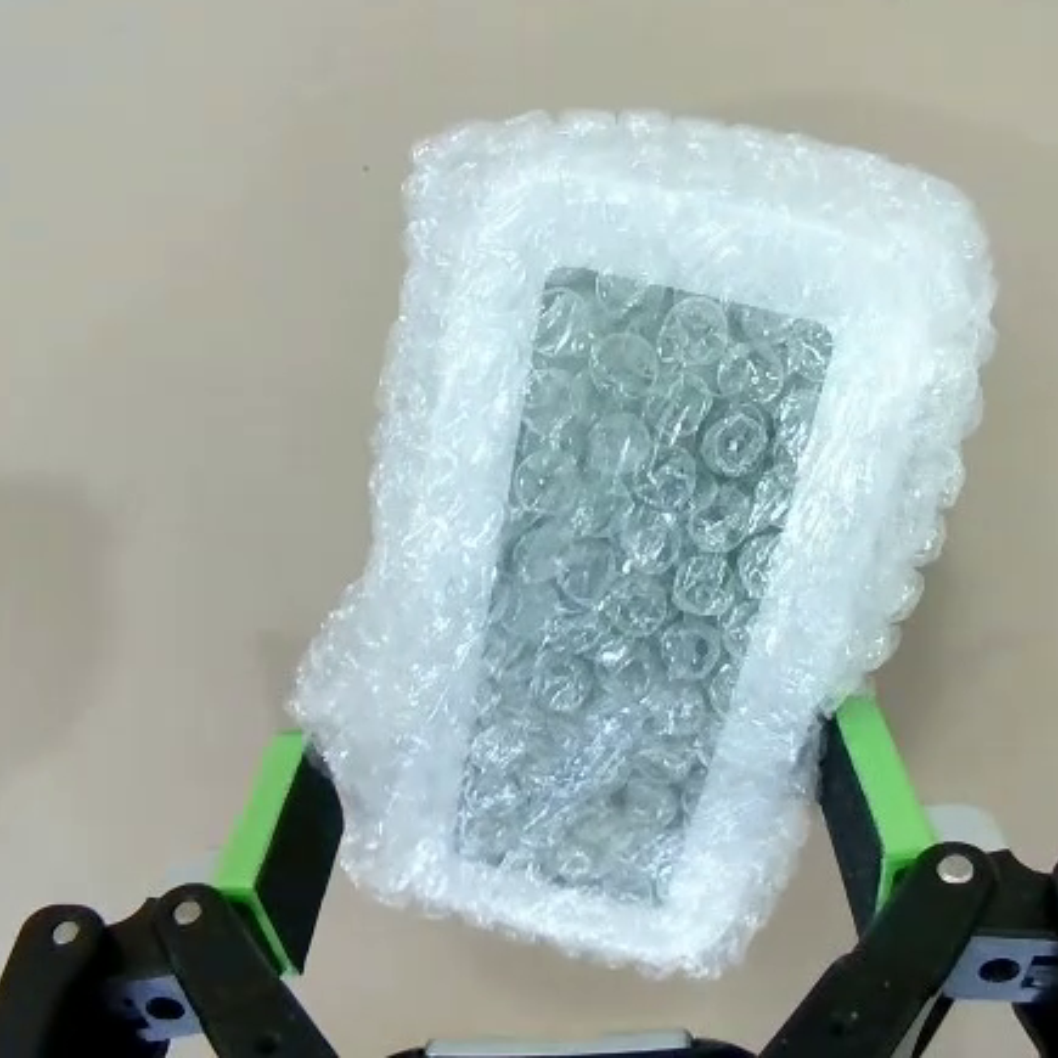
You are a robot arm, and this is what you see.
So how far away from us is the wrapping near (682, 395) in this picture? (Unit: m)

0.120 m

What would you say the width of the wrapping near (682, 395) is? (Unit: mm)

87 mm

